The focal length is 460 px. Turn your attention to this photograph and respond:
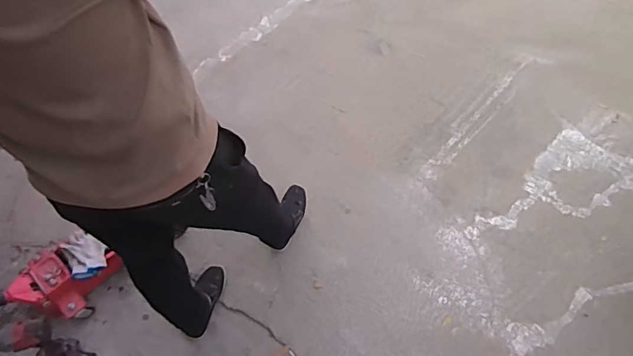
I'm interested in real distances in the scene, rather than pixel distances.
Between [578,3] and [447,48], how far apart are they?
0.72m

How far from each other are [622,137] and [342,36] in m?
1.43

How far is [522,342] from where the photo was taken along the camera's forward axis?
59.41 inches

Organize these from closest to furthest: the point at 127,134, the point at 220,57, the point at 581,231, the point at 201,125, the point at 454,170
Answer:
the point at 127,134
the point at 201,125
the point at 581,231
the point at 454,170
the point at 220,57

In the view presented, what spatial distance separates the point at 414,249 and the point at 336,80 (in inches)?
40.23

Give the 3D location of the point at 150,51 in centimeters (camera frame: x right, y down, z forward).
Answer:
(-26.0, -19.7, 74.2)

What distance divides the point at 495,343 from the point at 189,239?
1.13 metres

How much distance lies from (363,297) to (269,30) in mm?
1651

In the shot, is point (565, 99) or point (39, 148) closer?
point (39, 148)

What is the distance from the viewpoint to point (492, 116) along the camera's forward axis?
212.8cm

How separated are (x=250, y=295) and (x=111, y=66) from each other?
3.784ft

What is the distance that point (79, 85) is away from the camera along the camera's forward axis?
2.312 ft

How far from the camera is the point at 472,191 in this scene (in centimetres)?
186.1

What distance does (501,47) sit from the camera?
2356 millimetres

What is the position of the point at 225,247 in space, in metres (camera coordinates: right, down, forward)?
(-0.339, 0.259, 1.732)

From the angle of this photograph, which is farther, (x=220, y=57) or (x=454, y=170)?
(x=220, y=57)

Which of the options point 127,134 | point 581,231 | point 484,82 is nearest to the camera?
point 127,134

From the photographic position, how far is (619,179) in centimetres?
185.9

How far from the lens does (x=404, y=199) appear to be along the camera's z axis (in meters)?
1.88

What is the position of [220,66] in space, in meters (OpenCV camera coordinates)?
(-0.515, -0.601, 2.544)

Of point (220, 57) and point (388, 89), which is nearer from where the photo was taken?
point (388, 89)

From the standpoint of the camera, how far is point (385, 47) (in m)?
2.46

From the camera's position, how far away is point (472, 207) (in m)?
1.82
